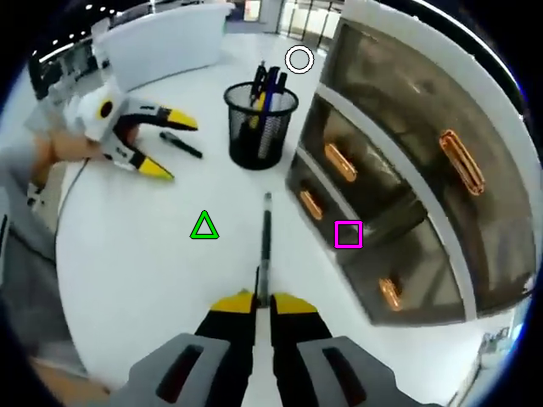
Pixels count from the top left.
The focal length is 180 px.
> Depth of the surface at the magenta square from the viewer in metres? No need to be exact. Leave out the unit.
0.16
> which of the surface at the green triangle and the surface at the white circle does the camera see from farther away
surface at the white circle
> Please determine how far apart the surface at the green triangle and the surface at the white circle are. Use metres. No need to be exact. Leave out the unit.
0.82
